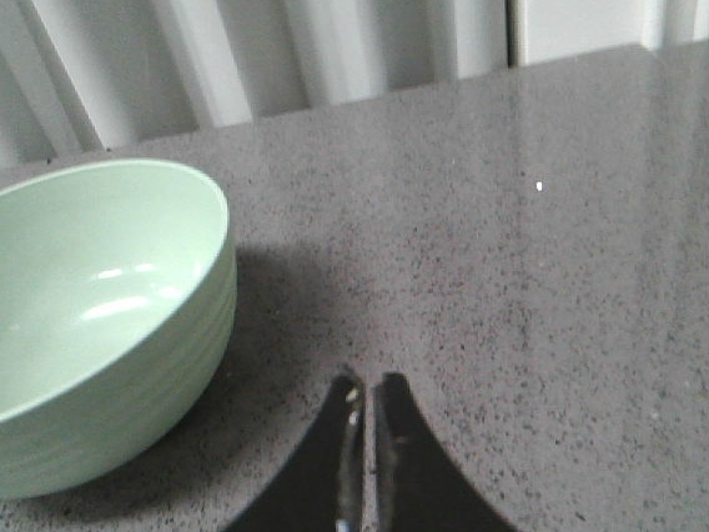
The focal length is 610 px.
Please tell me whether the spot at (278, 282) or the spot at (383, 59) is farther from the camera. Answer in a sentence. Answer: Measured from the camera, the farther of the spot at (278, 282) and the spot at (383, 59) is the spot at (383, 59).
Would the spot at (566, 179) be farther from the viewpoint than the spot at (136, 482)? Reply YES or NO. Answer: YES.
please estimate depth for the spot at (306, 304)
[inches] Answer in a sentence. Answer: The spot at (306, 304) lies at roughly 15 in from the camera.
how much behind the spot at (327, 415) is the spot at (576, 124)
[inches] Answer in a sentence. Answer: The front-to-back separation from the spot at (327, 415) back to the spot at (576, 124) is 15 in.
